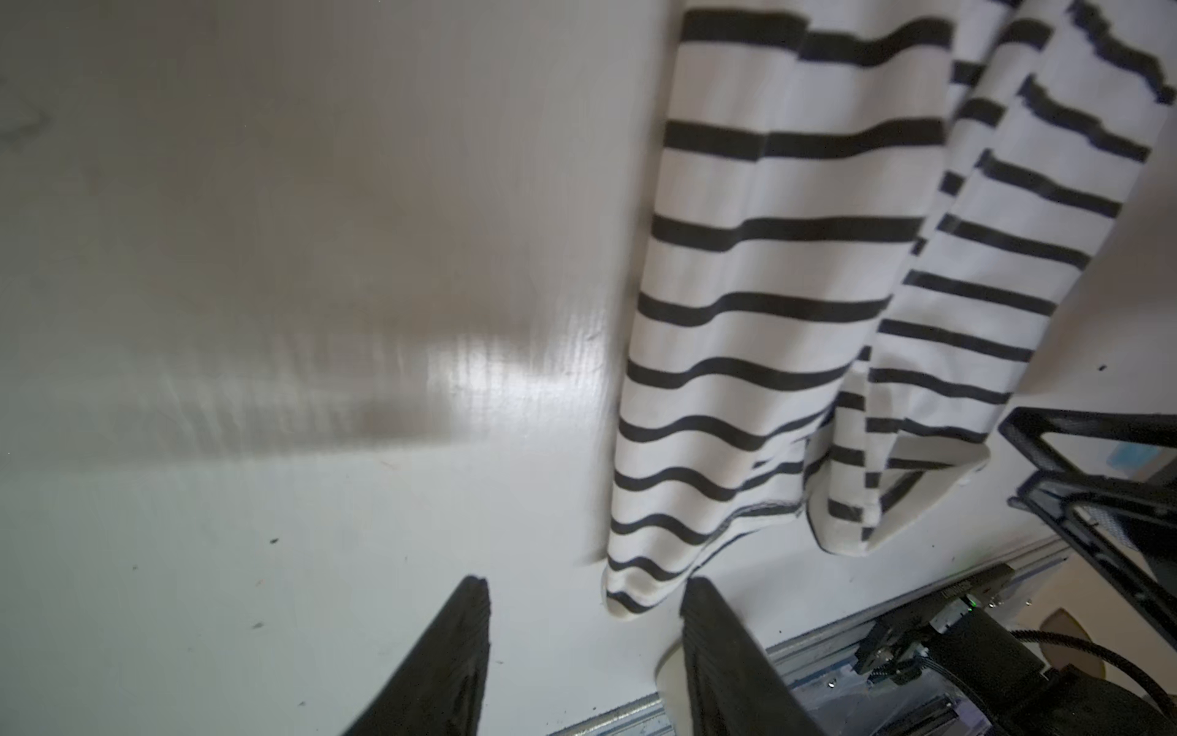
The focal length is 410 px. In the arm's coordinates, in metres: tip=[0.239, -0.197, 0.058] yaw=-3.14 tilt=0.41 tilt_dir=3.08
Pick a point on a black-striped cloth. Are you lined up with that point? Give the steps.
Black-striped cloth: at (905, 154)
Where the gripper would land: (529, 465)
Error right in the picture ≈ 0.082 m
Error up in the picture ≈ 0.085 m
Picture right, in the arm's axes = (cos(yaw), sin(yaw)) = (cos(-3.14), sin(-3.14)) = (-1.000, -0.002)
Picture up, in the arm's axes = (-sin(yaw), cos(yaw)) = (0.002, -1.000)
Move = error right · picture right + error up · picture up = 0.082 · (-1.000, -0.002) + 0.085 · (0.002, -1.000) = (-0.082, -0.085) m
New position = tip + move = (0.239, -0.197) + (-0.082, -0.085) = (0.157, -0.282) m
Length of the move = √((-0.082)² + (-0.085)²) = 0.118 m
Lined up (within 0.02 m)? 0.118 ≥ 0.02, so no
